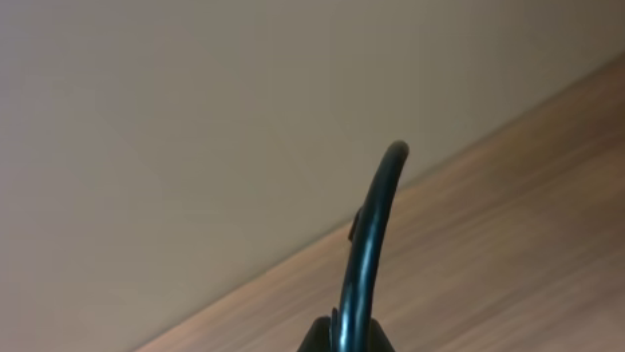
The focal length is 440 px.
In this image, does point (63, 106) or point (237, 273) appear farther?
point (237, 273)

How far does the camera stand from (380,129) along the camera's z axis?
1.874 ft

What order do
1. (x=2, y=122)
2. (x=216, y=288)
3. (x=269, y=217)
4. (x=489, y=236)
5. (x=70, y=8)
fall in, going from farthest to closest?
(x=216, y=288) > (x=269, y=217) > (x=489, y=236) > (x=2, y=122) > (x=70, y=8)

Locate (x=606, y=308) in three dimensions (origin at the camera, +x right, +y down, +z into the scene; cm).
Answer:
(28.8, 13.0, 39.8)

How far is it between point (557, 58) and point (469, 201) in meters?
0.249

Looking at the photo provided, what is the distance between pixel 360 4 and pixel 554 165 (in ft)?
1.066

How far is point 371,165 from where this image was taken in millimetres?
598

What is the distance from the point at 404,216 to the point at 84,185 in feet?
1.295

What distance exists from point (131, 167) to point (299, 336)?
28.1 centimetres

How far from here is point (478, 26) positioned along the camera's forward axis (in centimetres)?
53.1

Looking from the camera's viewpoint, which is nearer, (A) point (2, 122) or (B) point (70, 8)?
(B) point (70, 8)

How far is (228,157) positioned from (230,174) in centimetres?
2.4

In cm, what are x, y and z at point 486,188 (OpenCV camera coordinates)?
(23.6, 1.6, 56.8)

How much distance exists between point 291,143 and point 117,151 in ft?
0.635

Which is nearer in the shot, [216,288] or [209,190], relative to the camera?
[209,190]

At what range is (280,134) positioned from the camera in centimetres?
53.1

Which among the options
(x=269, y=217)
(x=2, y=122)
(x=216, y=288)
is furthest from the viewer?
(x=216, y=288)

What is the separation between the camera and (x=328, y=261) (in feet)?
1.983

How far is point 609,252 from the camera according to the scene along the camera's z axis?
433 mm

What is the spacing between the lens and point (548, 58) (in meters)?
0.589

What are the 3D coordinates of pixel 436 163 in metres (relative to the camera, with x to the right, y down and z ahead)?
(0.186, -0.018, 0.632)

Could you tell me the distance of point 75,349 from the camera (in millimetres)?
612

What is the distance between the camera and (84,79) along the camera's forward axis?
43.9 cm
